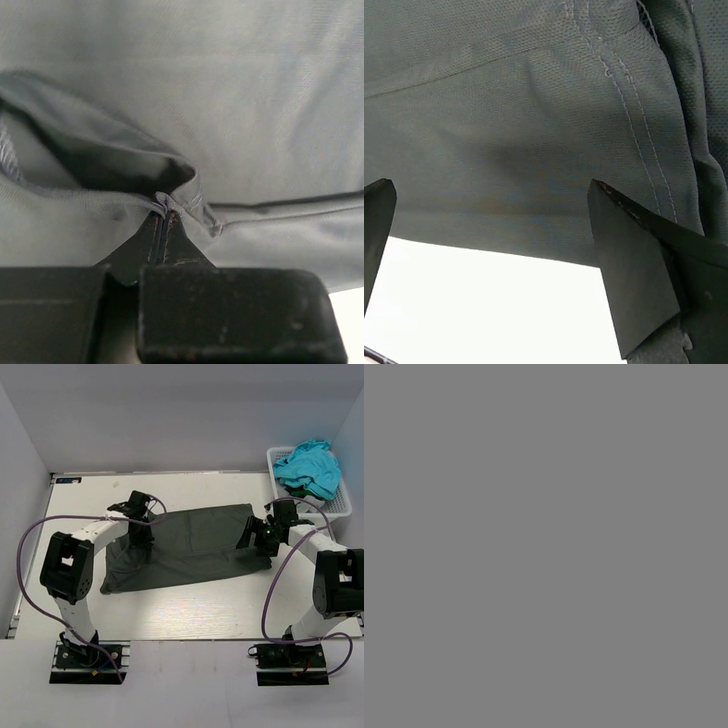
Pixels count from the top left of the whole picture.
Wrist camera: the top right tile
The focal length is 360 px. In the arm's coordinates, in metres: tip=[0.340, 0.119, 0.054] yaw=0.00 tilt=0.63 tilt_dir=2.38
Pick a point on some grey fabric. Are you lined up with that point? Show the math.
Grey fabric: at (442, 59)
Where the gripper would land if lowered straight down: (533, 147)
Offset right in the image ≈ -0.052 m
Offset up in the image ≈ 0.038 m
Image right, in the arm's axes = (cos(yaw), sin(yaw)) = (cos(0.00), sin(0.00)) = (1.000, 0.000)
Image up, in the arm's axes = (-sin(yaw), cos(yaw)) = (0.000, 1.000)
Move = offset right × image right + offset up × image up = -0.052 × (1.000, 0.000) + 0.038 × (0.000, 1.000) = (-0.052, 0.038) m
New position = tip + move = (0.340, 0.119) + (-0.052, 0.038) = (0.288, 0.157) m
Distance to move = √((-0.052)² + 0.038²) = 0.064 m
Lined up (within 0.02 m)? 0.064 ≥ 0.02, so no
